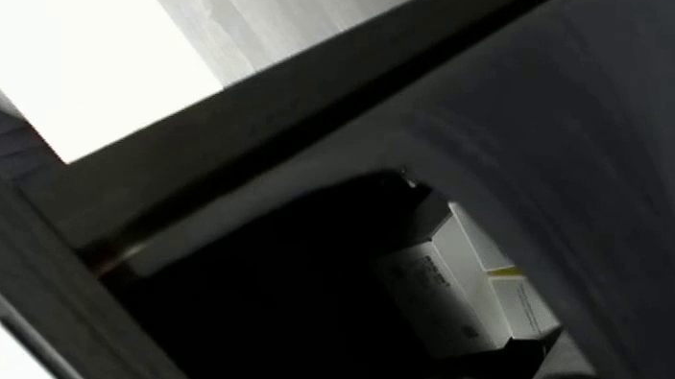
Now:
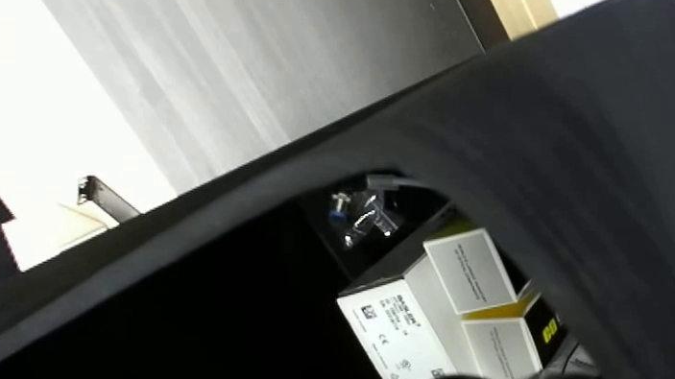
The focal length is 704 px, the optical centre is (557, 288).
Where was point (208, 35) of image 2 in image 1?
out of view
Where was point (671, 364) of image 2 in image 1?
on the gripper
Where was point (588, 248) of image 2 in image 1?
moved
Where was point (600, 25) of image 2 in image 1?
moved
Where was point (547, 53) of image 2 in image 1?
moved
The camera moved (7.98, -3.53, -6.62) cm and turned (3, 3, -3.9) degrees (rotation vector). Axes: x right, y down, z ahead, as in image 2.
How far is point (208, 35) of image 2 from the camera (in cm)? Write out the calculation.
Match in image 1: out of view, so can't triangulate
Estimated depth ≈ 55.9 cm
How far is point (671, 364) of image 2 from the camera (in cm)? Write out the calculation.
Match in image 1: it moves with the camera, so can't triangulate
Estimated depth ≈ 15.7 cm
